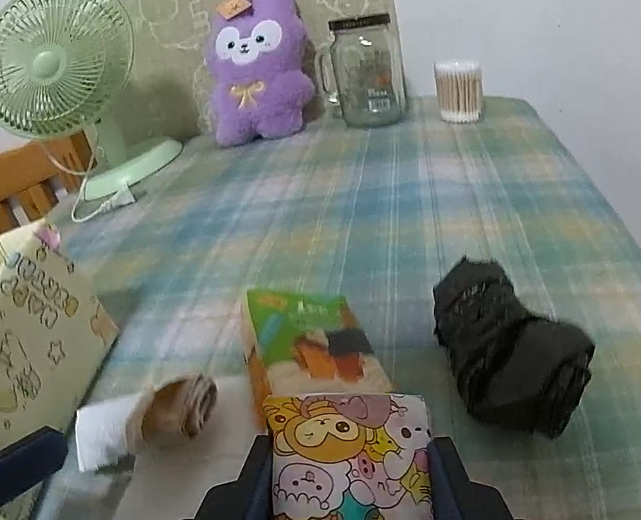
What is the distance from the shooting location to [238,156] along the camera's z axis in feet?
1.731

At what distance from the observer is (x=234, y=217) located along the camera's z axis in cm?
38.2

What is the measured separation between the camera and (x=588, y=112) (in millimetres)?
548

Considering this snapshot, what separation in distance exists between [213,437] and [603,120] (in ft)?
2.229

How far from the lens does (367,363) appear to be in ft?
0.597

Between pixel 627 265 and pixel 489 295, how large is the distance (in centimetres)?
12.5

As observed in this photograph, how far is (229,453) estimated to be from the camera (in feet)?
0.508

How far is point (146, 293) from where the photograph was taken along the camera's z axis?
0.316 metres

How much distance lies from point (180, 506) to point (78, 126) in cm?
52.5

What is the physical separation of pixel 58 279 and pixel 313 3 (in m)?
0.510

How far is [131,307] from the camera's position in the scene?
0.305 m

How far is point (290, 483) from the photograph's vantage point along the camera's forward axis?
0.096 m

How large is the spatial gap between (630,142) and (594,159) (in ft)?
0.239

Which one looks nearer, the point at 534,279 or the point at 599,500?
the point at 599,500

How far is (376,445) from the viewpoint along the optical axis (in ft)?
0.357

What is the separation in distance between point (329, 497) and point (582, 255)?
23.5 cm

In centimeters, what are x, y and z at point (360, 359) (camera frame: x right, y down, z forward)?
(1.7, 4.3, 18.3)

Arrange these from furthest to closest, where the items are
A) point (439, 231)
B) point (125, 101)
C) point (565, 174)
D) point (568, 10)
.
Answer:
point (125, 101)
point (568, 10)
point (565, 174)
point (439, 231)

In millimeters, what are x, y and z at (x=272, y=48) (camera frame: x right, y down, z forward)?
(-65, -276, 512)

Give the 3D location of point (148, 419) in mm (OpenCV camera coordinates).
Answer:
(-69, 60, 153)

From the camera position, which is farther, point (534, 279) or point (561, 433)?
point (534, 279)

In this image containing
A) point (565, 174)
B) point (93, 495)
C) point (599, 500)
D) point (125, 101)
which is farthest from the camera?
point (125, 101)
